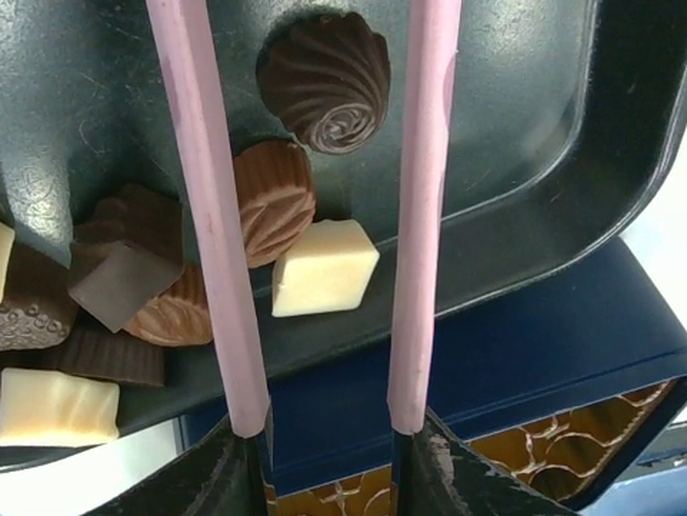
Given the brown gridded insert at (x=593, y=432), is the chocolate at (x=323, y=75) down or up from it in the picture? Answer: up
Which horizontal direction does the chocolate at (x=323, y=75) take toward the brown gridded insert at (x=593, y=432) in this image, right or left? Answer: right
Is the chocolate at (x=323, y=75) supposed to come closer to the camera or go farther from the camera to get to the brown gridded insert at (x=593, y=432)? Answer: farther
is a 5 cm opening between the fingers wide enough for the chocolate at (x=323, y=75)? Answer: yes
